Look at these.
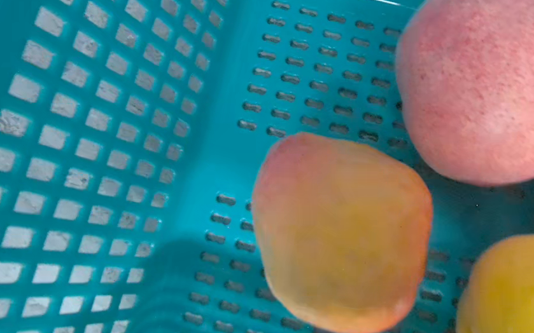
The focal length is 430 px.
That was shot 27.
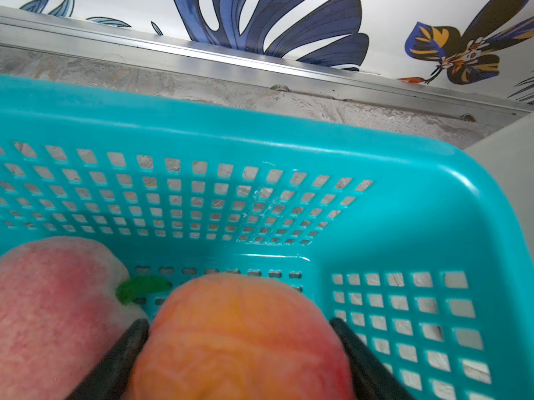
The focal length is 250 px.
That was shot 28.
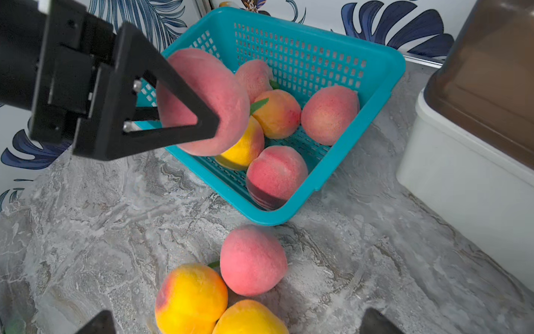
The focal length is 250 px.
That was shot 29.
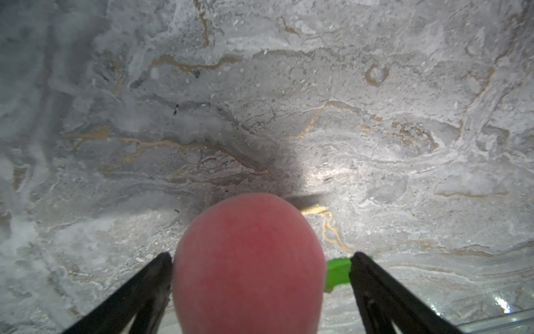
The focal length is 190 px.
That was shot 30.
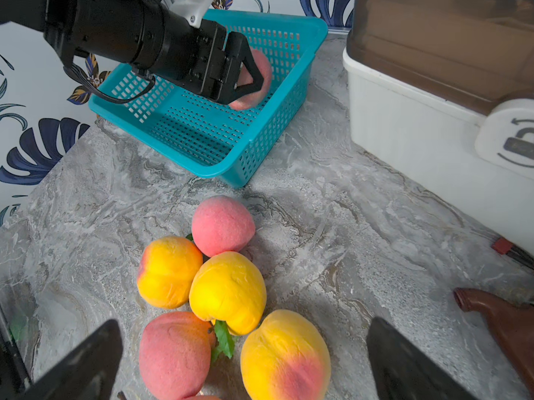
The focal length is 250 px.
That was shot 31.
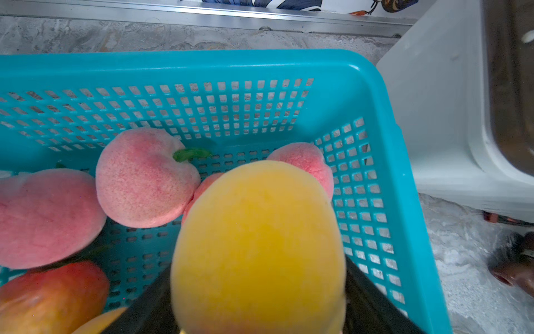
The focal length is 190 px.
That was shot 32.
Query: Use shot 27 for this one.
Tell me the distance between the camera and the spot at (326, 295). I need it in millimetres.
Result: ~141 millimeters.
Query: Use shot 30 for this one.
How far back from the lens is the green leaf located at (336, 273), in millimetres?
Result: ~153 millimeters.
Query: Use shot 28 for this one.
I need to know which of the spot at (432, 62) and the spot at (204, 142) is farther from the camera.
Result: The spot at (432, 62).
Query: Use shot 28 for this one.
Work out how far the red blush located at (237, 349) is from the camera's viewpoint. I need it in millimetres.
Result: ~70 millimeters.
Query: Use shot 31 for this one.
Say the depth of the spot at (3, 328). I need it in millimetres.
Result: ~380 millimeters.
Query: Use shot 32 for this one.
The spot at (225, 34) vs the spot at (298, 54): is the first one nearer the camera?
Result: No.
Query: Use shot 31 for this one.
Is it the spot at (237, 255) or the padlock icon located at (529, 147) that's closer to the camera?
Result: The padlock icon located at (529, 147).
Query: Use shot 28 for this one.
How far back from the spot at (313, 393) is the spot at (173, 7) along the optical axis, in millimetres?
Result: ~136 millimeters.
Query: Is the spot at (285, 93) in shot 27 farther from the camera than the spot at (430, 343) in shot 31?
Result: No.
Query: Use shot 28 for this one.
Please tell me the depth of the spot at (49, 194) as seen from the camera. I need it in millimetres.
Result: ~104 millimeters.
